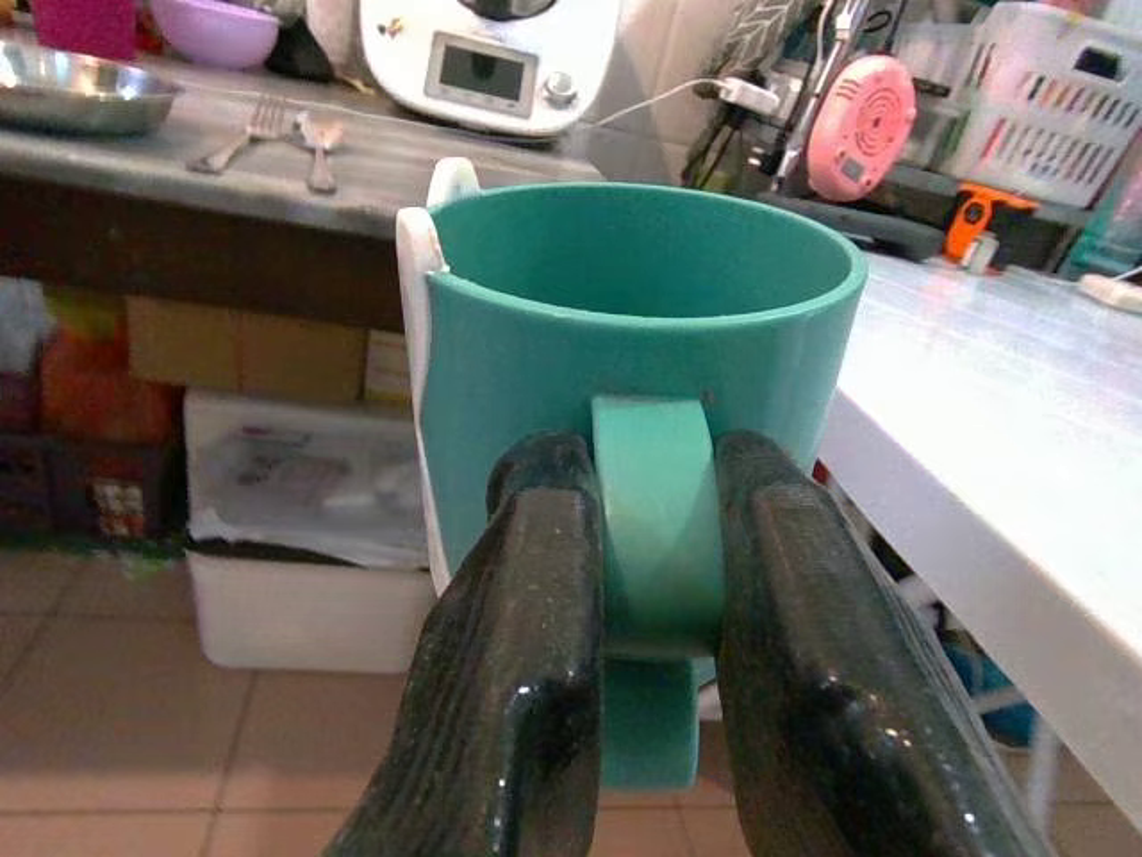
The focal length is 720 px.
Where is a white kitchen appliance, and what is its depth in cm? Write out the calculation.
Location: (505, 66)
Edges: (372, 68), (605, 68)
Apparent size = 605 - 372 = 233 px
Physical size ~ 26.3 cm
Distance from the camera = focal length * physical size / apparent size = 720 * 26.3 / 233 = 81.3 cm
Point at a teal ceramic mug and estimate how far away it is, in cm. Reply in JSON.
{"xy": [645, 329], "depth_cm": 8.9}
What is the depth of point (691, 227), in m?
0.154
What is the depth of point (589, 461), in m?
0.087
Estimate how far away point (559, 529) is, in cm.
6.9
